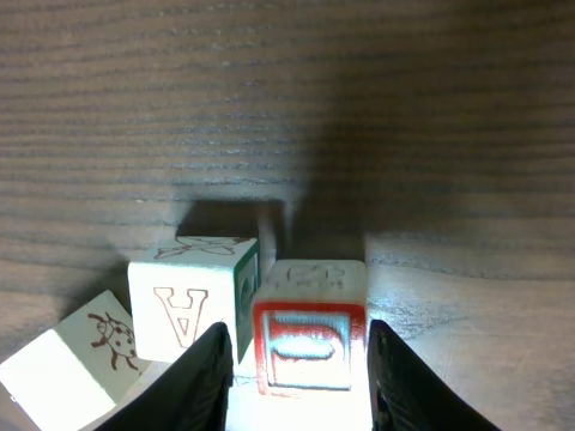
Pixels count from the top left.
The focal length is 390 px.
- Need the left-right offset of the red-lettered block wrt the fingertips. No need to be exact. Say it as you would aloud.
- Four millimetres to the right.
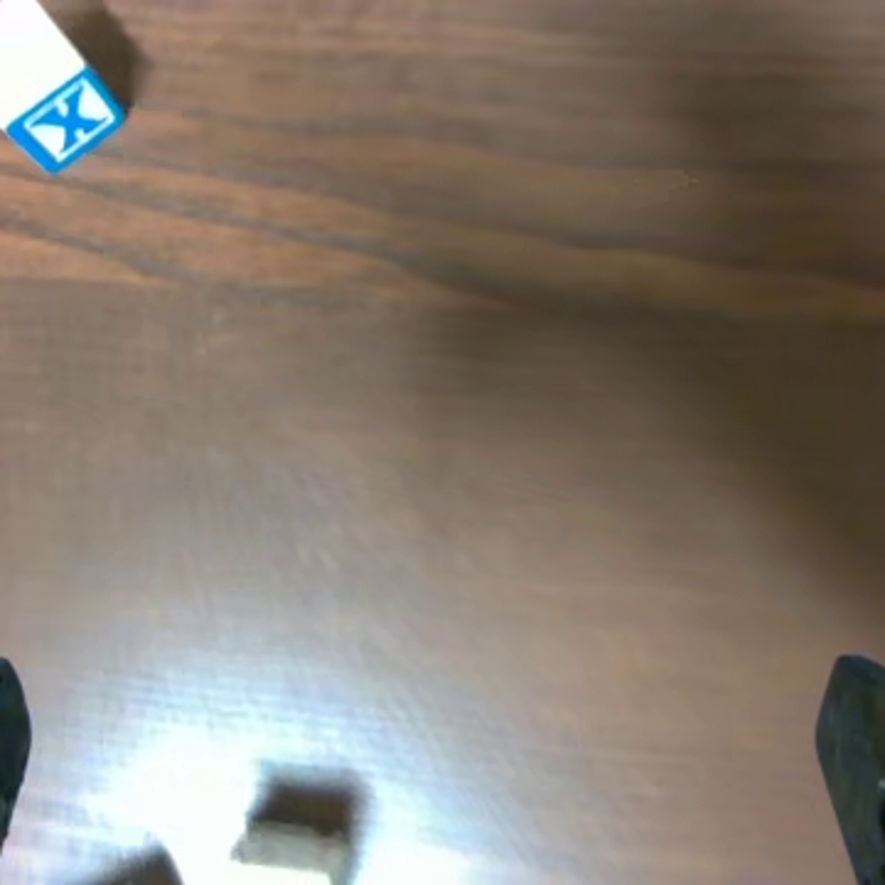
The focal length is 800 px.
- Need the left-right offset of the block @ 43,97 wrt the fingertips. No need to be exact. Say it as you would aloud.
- One hundred two millimetres to the left.
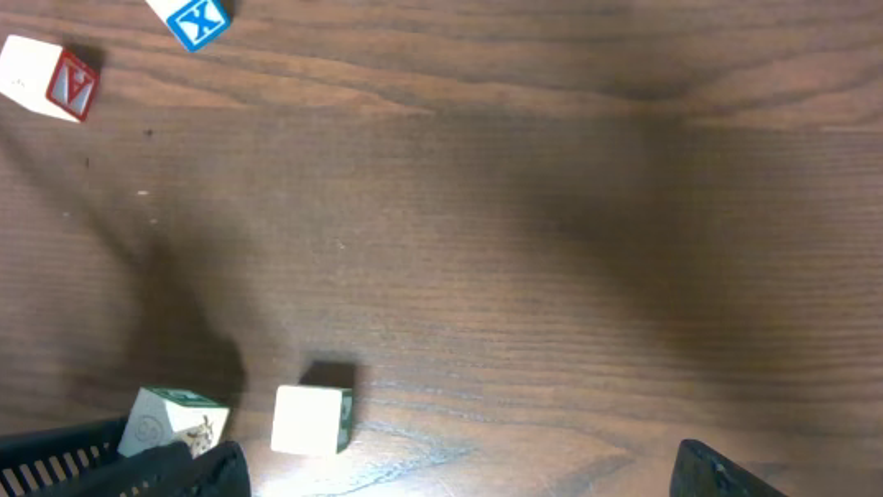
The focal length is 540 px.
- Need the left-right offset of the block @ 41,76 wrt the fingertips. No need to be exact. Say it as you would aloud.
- Two hundred fourteen millimetres to the left.
